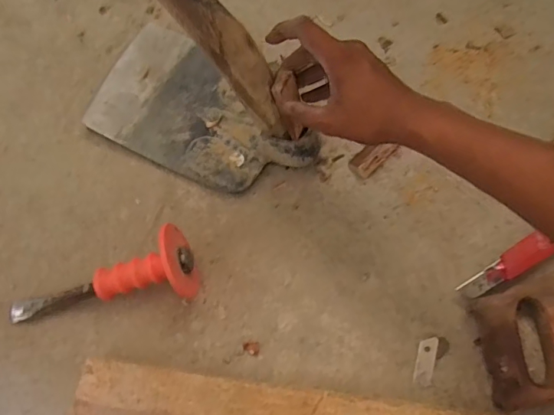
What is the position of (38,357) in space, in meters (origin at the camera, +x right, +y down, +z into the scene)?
(-0.242, 0.153, 0.479)

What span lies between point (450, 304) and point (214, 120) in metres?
0.343

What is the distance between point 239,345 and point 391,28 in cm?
44.1

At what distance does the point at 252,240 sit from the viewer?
52.3 centimetres

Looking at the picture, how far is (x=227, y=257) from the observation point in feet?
1.696

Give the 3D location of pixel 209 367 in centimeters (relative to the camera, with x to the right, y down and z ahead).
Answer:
(-6.9, 16.4, 47.7)

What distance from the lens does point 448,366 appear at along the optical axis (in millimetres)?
469

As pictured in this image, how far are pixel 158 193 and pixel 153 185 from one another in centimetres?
1.1

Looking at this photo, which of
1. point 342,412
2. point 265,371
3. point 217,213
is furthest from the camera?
point 217,213

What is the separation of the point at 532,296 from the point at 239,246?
0.311m

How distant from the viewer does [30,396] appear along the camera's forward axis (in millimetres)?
467

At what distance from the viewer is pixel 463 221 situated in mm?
513

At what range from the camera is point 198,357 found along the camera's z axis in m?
0.482

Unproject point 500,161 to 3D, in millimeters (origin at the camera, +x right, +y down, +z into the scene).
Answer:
(158, -32, 324)

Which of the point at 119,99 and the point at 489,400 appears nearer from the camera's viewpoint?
the point at 489,400

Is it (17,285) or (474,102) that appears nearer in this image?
(17,285)

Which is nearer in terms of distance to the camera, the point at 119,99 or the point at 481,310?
the point at 481,310

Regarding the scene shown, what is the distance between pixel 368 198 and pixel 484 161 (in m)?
0.213

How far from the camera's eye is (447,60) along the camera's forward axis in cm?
58.8

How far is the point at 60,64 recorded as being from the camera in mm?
612

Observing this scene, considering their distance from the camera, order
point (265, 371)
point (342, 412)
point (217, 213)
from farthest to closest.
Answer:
point (217, 213), point (265, 371), point (342, 412)

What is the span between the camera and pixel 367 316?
0.489m

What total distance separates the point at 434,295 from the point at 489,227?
9.8 centimetres
